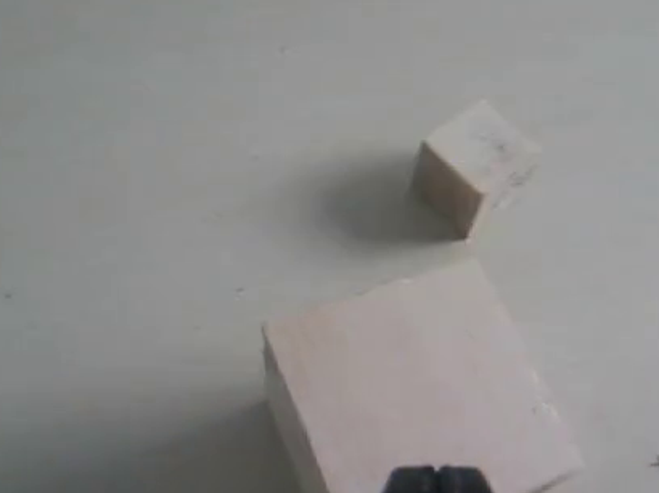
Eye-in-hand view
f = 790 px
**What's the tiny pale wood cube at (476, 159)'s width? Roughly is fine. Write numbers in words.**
five centimetres

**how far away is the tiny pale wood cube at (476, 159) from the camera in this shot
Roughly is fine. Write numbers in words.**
thirty-five centimetres

